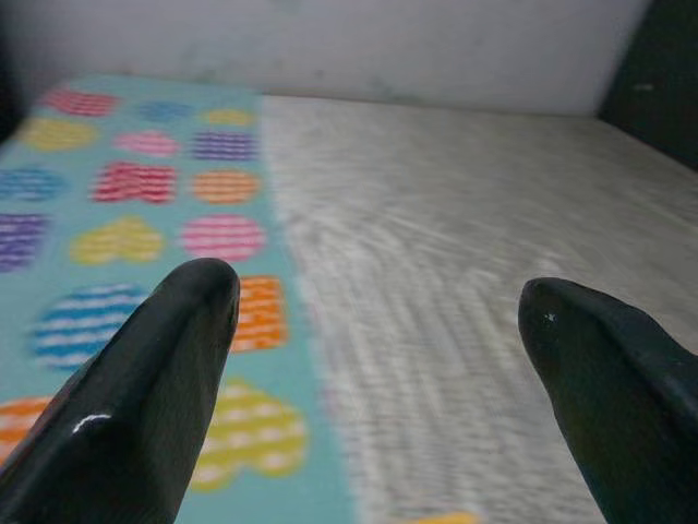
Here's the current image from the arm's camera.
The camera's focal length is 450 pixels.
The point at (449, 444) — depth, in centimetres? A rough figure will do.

46 cm

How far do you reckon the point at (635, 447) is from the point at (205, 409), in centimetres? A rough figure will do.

7 cm

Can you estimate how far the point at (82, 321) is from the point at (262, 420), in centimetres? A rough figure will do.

25 cm

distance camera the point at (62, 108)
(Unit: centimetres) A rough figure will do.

92 cm

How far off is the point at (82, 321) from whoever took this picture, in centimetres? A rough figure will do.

52 cm

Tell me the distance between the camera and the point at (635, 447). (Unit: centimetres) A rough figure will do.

7 cm

